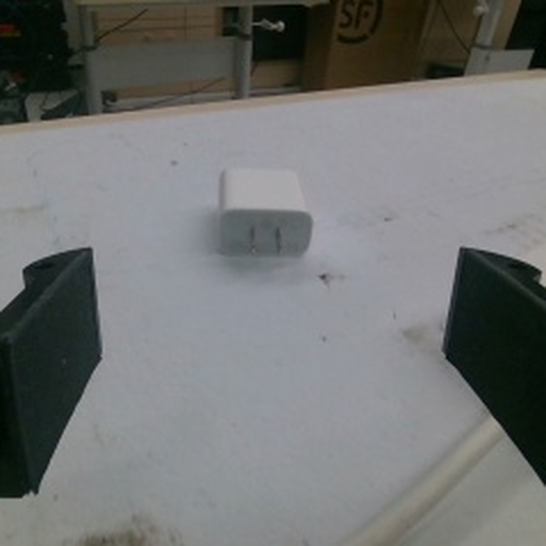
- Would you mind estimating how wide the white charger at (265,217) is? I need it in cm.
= 4.1
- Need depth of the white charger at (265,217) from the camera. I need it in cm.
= 24.0
